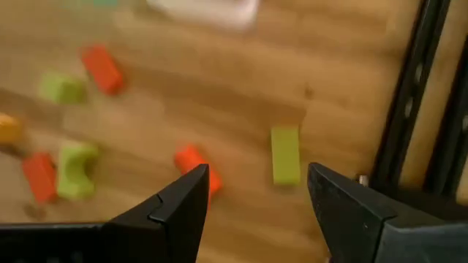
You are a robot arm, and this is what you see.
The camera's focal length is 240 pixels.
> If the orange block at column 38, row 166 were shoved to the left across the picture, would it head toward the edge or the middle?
the edge
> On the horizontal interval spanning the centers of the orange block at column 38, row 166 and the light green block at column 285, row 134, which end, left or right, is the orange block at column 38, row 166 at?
left
